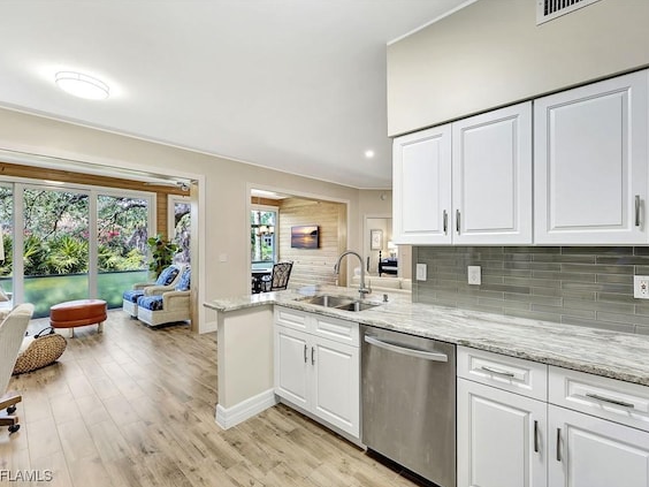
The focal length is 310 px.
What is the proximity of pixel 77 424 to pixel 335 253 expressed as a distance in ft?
20.0

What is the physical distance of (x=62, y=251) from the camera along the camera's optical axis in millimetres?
5771

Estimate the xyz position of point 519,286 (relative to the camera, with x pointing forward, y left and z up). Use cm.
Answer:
(187, -121, -26)

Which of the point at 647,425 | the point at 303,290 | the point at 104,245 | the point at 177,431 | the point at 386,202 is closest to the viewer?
the point at 647,425

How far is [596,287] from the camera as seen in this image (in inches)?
63.0

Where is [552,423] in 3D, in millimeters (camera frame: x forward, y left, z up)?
(1257, -957, -750)

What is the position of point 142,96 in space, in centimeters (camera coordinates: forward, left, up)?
(299, 167, 136)

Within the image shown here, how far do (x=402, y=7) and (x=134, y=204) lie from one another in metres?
6.39

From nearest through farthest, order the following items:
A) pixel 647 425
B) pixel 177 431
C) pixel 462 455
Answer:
pixel 647 425
pixel 462 455
pixel 177 431

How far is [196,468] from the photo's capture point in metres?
1.98

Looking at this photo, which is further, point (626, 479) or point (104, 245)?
point (104, 245)

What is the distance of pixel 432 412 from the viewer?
1.63m

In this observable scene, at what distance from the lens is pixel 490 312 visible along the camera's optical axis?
1.98 metres

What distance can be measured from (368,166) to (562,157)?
4.21 m

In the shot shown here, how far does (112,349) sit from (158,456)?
102 inches

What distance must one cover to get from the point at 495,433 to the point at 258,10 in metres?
2.56

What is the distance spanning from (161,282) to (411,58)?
5.52 m

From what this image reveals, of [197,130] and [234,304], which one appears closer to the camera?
[234,304]

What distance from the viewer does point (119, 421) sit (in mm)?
2484

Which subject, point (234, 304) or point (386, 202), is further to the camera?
point (386, 202)

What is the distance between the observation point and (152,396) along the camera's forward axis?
9.42 ft

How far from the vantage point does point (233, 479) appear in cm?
187

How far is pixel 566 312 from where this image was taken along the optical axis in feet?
5.54
